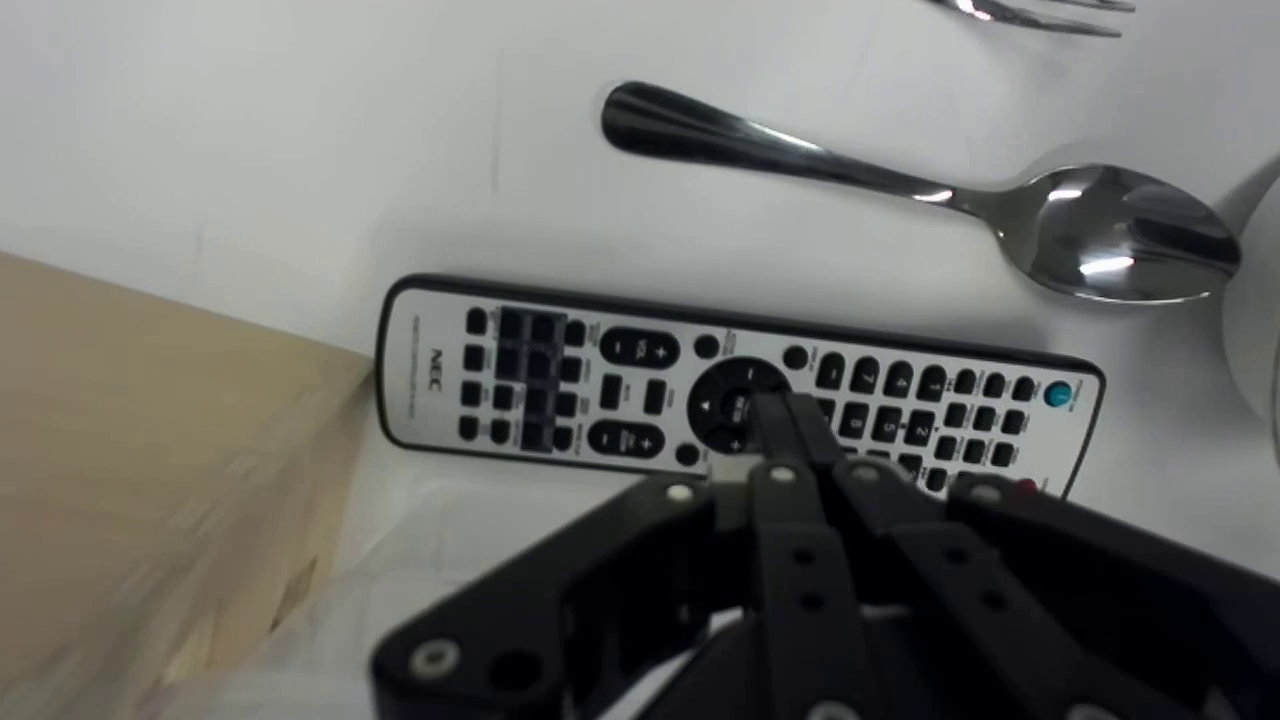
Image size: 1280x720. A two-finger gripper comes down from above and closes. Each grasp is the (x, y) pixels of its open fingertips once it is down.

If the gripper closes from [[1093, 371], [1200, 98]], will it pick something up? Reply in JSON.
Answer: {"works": true}

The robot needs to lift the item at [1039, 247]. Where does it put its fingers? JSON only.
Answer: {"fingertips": [[1074, 332], [1154, 129]]}

